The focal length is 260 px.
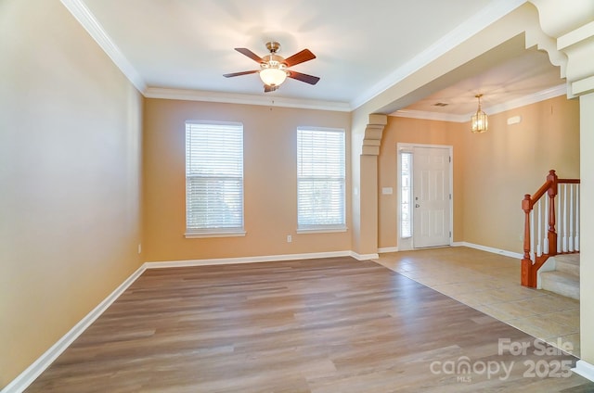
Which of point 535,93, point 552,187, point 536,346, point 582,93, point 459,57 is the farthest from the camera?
point 535,93

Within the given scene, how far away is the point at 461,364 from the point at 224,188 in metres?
3.84

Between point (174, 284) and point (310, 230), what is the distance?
2.40m

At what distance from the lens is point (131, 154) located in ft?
12.0

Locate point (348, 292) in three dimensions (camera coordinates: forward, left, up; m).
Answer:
(3.28, -0.64, -1.19)

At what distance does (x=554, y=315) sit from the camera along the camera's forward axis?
261 cm

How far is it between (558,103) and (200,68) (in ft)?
18.0

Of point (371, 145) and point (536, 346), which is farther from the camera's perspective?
point (371, 145)

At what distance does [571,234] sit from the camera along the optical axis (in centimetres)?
377

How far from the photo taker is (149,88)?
13.8ft

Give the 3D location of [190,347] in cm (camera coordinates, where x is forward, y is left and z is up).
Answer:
(215, 86, -122)

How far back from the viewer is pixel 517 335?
7.50 ft

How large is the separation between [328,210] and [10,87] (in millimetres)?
4278

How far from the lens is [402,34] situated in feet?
9.05

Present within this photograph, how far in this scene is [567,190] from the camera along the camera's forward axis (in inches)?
152

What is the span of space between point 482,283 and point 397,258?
1483 millimetres

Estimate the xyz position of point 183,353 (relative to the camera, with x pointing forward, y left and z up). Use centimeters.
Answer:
(206, 89, -122)

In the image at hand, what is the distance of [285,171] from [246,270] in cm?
182

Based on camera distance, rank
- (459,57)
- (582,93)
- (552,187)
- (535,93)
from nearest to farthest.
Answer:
1. (582,93)
2. (459,57)
3. (552,187)
4. (535,93)

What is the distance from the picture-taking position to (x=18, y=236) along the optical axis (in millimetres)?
1677

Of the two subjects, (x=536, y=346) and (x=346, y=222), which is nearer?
(x=536, y=346)

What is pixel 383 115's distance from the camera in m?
4.51

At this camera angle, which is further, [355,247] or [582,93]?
[355,247]
